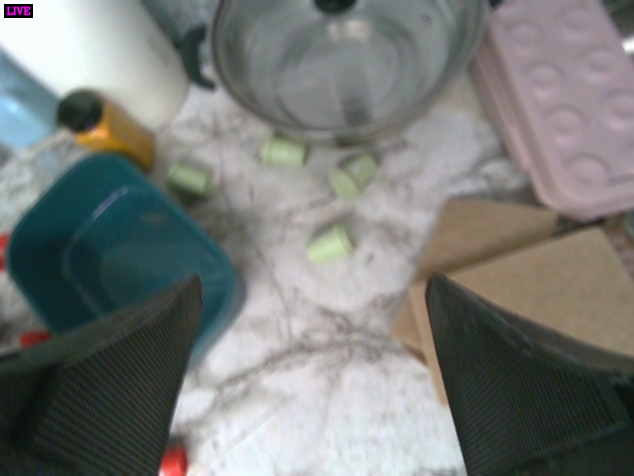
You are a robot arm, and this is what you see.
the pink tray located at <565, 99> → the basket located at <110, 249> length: 0.483 meters.
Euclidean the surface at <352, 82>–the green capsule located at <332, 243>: 0.203 meters.
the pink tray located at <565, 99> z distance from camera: 0.333 meters.
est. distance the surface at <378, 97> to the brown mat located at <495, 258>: 0.223 meters.
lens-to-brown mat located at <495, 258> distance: 0.322 meters.
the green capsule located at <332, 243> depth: 0.369 meters.
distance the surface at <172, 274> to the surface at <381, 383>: 0.244 meters.
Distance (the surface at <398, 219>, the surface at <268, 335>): 0.174 meters.
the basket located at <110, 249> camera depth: 0.442 meters.
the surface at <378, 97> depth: 0.436 meters.
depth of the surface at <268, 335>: 0.385 meters.
